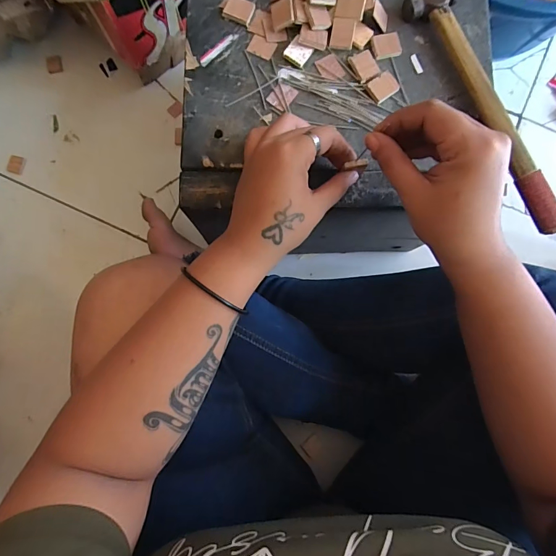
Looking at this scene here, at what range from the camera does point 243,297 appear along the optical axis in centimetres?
27.3

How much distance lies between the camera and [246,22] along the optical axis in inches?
13.05

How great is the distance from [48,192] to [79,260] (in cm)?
11.2

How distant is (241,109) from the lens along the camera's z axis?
323mm

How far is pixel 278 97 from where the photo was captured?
32.4 centimetres

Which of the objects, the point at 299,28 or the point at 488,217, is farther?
the point at 299,28

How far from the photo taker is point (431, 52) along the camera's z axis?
13.19 inches

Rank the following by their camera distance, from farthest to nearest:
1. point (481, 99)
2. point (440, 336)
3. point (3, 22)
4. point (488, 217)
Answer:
point (3, 22) → point (440, 336) → point (481, 99) → point (488, 217)

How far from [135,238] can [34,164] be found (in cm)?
19.1

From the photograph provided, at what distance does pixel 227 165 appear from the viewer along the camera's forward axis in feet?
1.034

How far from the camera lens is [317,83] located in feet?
1.072

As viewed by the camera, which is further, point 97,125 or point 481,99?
point 97,125

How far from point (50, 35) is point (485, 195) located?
2.141ft

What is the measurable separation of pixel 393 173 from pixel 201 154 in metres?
0.163

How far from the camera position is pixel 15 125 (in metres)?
0.531

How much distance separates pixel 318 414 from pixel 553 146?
0.515m

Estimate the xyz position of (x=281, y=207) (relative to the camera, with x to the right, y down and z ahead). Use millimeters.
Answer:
(2, -49, 255)

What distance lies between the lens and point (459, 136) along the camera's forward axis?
21.6cm

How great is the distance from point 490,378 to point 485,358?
0.016m

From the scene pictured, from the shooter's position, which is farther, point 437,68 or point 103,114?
point 103,114

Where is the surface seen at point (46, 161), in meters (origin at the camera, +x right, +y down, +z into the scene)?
(-0.341, -0.171, 0.526)

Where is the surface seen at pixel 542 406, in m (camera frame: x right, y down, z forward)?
(0.176, 0.085, 0.246)

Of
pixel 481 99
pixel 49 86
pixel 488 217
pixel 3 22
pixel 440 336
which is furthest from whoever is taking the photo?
pixel 49 86
